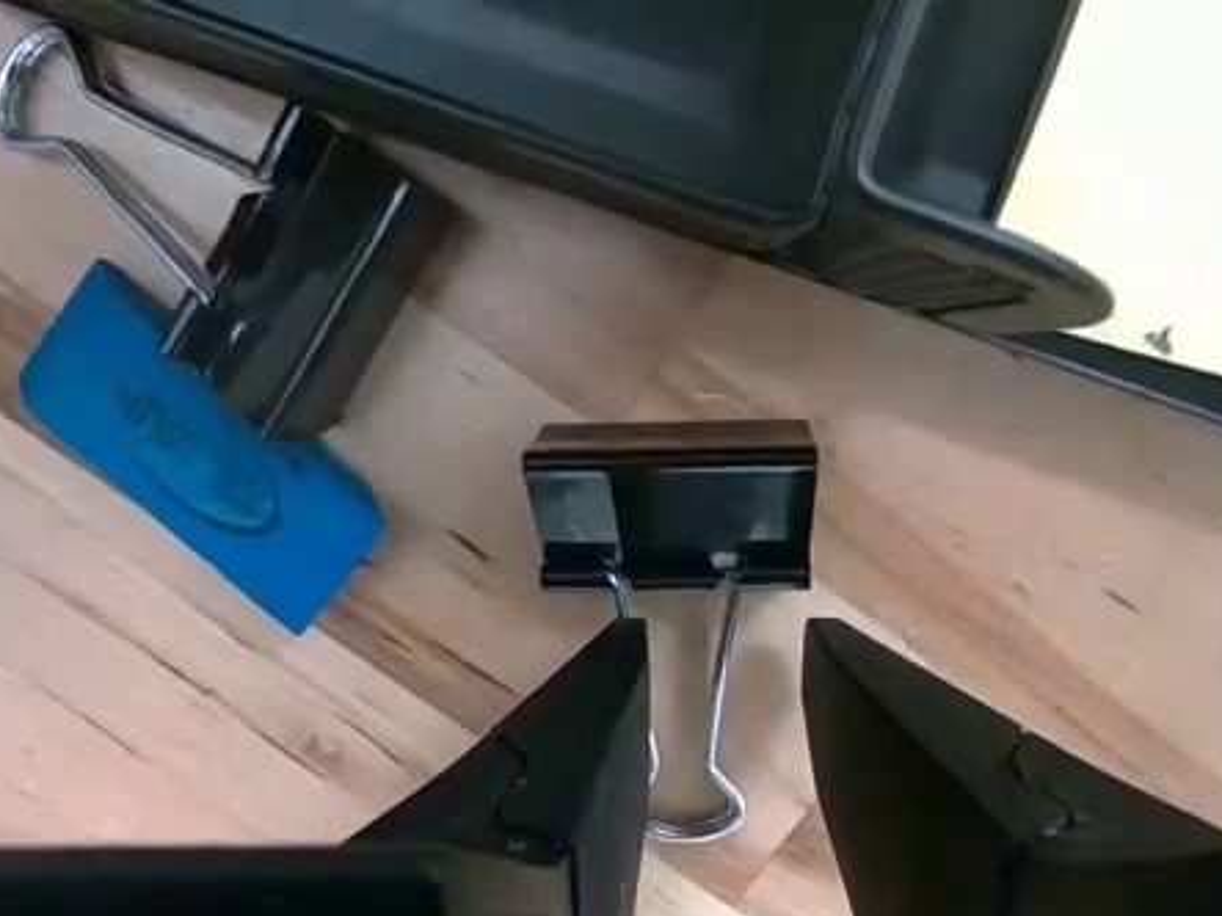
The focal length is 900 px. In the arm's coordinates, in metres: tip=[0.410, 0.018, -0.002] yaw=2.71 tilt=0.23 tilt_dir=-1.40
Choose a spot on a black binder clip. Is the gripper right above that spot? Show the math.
Black binder clip: pixel (671, 511)
Going straight down, the gripper lands at: (738, 639)
Error right in the image ≈ -0.007 m
Error up in the image ≈ 0.019 m
Image right, in the arm's axes = (cos(yaw), sin(yaw)) = (cos(2.71), sin(2.71)) = (-0.908, 0.418)
Image up, in the arm's axes = (-sin(yaw), cos(yaw)) = (-0.418, -0.908)
Move = error right * image right + error up * image up = -0.007 * (-0.908, 0.418) + 0.019 * (-0.418, -0.908) = (-0.002, -0.020) m
Goal = tip + move = (0.410, 0.018) + (-0.002, -0.020) = (0.408, -0.002) m
Distance to move = sqrt((-0.002)^2 + (-0.020)^2) = 0.02010 m
Lined up (within 0.02 m)? 0.02010 >= 0.02, so no
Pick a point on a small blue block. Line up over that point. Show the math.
Small blue block: pixel (197, 473)
Going straight down, the gripper lands at: (738, 639)
Error right in the image ≈ -0.066 m
Error up in the image ≈ 0.022 m
Image right, in the arm's axes = (cos(yaw), sin(yaw)) = (cos(2.71), sin(2.71)) = (-0.908, 0.418)
Image up, in the arm's axes = (-sin(yaw), cos(yaw)) = (-0.418, -0.908)
Move = error right * image right + error up * image up = -0.066 * (-0.908, 0.418) + 0.022 * (-0.418, -0.908) = (0.051, -0.048) m
Goal = tip + move = (0.410, 0.018) + (0.051, -0.048) = (0.461, -0.030) m
Distance to move = sqrt(0.051^2 + (-0.048)^2) = 0.070 m
Already lined up (within 0.02 m)? 0.070 >= 0.02, so no
